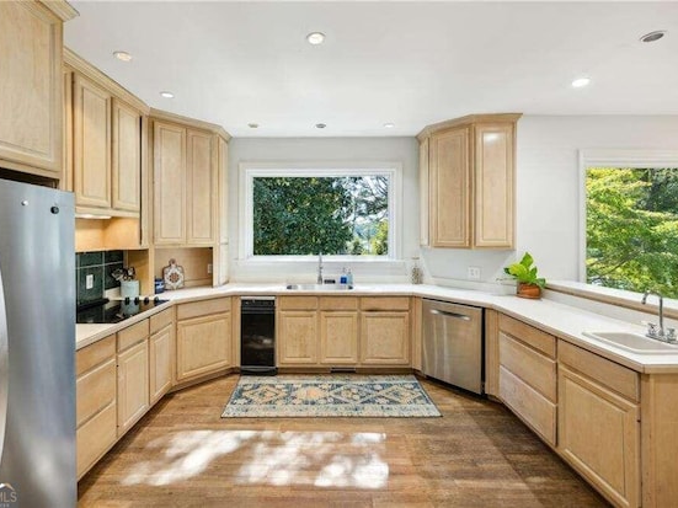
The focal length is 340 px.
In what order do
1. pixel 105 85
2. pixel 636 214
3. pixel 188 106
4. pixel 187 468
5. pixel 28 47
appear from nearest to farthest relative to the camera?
pixel 28 47 < pixel 187 468 < pixel 105 85 < pixel 188 106 < pixel 636 214

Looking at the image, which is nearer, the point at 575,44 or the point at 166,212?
the point at 575,44

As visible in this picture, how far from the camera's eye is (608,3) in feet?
5.90

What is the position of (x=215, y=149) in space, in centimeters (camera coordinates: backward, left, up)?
(-373, 135, 114)

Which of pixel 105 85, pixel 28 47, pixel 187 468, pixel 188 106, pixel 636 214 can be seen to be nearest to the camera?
pixel 28 47

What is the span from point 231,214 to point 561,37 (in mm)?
3489

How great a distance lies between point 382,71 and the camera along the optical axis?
8.13 feet

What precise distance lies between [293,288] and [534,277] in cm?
244

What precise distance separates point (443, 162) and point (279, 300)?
225 cm

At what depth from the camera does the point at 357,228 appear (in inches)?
171

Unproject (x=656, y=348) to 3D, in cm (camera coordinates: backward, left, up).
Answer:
(-195, -180, -54)

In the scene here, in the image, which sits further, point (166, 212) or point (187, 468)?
point (166, 212)

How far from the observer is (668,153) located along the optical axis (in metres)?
3.39

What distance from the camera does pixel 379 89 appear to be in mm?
2766

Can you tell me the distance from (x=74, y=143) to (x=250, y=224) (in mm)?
2110

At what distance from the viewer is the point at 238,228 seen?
4.18 meters

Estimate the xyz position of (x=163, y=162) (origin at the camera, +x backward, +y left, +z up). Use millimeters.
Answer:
(-3323, 1725, 889)

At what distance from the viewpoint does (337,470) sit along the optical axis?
83.3 inches

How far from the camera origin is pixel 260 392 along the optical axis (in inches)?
124

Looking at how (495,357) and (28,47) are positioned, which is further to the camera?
(495,357)

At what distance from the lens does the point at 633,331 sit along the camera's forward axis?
86.4 inches

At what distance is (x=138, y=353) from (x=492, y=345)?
287 cm

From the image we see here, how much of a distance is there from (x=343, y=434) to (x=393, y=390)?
87 cm
